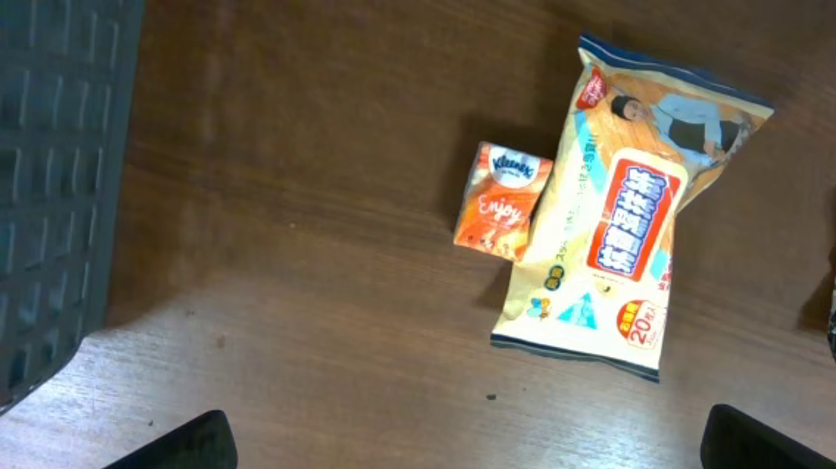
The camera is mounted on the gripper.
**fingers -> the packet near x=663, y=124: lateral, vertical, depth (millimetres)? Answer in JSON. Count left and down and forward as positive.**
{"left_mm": -130, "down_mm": -16, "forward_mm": 265}

